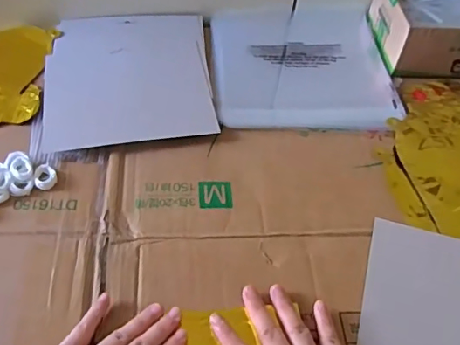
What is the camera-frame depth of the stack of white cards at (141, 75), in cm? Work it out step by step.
Edges: (42, 91), (212, 90)
Real span parallel to the image plane ≈ 20.6 cm
Apparent span = √((212 - 42)² + (91 - 90)²) = 170 px
Focal length ≈ 500 px
Depth = focal length × real span / apparent span = 500 × 20.6 / 170 = 60.6 cm
